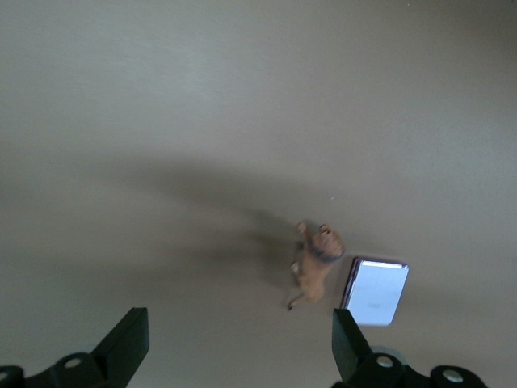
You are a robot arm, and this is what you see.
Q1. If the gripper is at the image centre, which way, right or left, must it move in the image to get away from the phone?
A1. Left

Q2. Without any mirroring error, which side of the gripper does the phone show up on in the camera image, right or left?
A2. Right

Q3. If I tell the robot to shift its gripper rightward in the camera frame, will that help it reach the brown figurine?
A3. Yes

